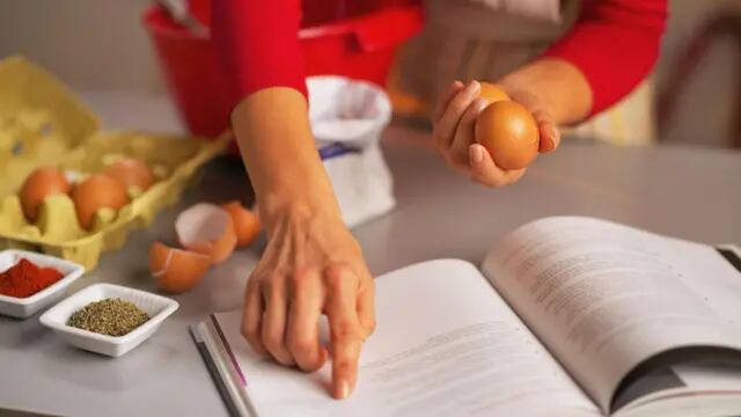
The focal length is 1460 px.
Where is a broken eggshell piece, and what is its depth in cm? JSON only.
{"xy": [206, 231], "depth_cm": 114.2}
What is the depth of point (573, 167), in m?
1.327
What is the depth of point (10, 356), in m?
0.995
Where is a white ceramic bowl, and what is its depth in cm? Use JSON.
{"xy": [104, 341], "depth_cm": 97.6}
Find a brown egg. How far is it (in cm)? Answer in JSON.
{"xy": [508, 134], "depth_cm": 100.1}
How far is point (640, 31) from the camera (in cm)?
121.8
